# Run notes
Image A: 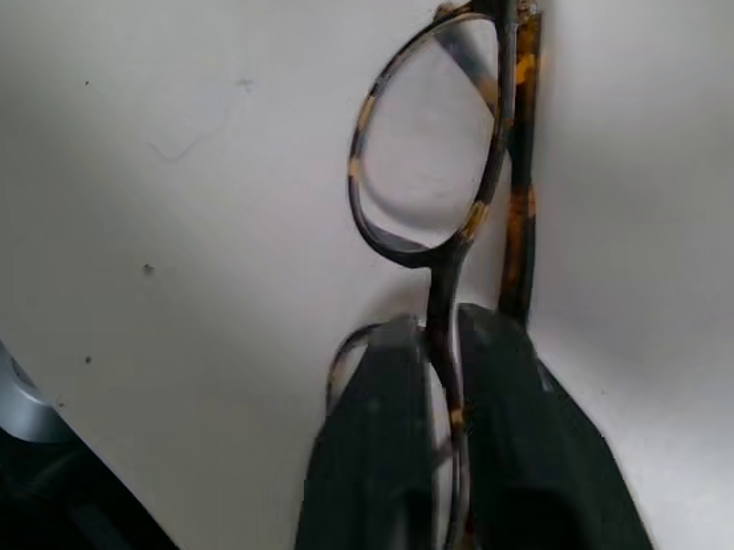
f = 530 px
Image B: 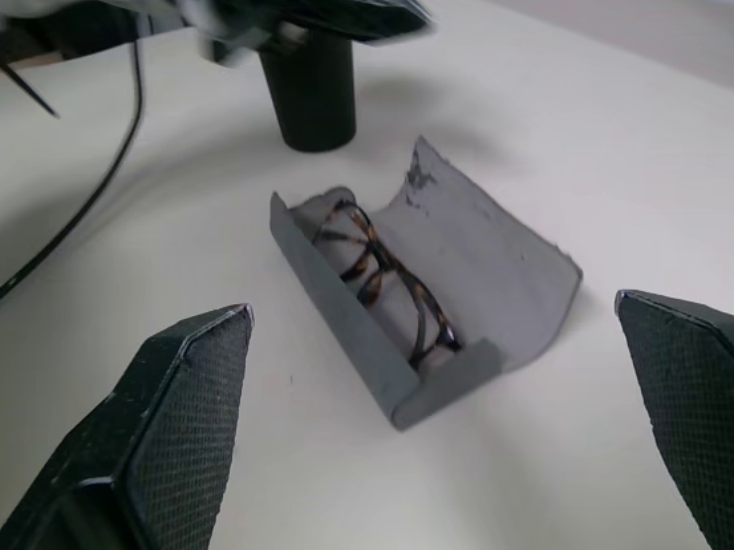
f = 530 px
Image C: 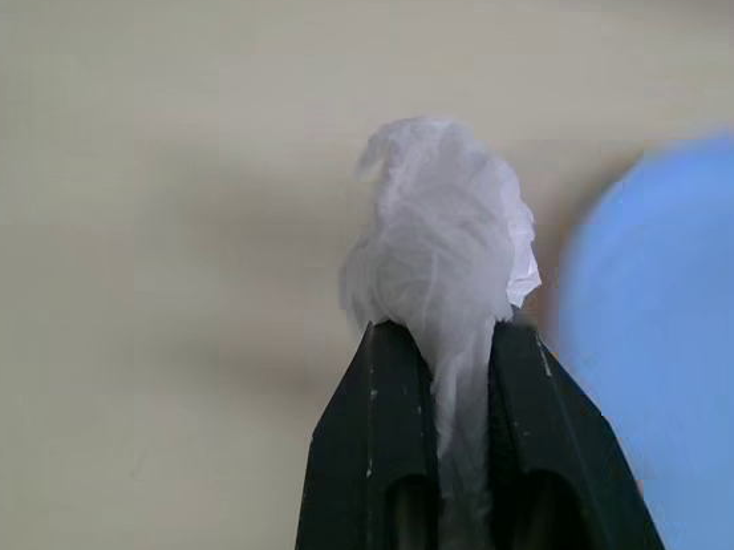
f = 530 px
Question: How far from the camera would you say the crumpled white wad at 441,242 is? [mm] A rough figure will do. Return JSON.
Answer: {"value_mm": 79}

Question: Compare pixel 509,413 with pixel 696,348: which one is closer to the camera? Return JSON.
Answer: {"value": "pixel 509,413"}

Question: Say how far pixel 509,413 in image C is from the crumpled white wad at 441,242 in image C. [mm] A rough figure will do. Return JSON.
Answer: {"value_mm": 29}

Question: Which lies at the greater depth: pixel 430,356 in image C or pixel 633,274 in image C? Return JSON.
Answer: {"value": "pixel 633,274 in image C"}

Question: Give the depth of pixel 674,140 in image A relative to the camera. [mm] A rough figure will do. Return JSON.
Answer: {"value_mm": 102}

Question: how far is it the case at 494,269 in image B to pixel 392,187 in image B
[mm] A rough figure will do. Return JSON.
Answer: {"value_mm": 104}

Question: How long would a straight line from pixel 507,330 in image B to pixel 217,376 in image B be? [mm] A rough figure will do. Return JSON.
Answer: {"value_mm": 201}

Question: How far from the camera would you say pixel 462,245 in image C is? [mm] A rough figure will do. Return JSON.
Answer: {"value_mm": 79}

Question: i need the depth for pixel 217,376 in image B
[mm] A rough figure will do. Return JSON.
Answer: {"value_mm": 82}

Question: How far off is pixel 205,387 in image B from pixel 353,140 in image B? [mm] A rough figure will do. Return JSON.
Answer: {"value_mm": 358}

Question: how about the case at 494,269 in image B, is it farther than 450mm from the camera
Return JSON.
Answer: {"value": false}

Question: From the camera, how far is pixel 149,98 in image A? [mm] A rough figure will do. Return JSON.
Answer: {"value_mm": 162}

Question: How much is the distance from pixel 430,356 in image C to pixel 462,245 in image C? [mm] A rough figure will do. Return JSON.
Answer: {"value_mm": 19}

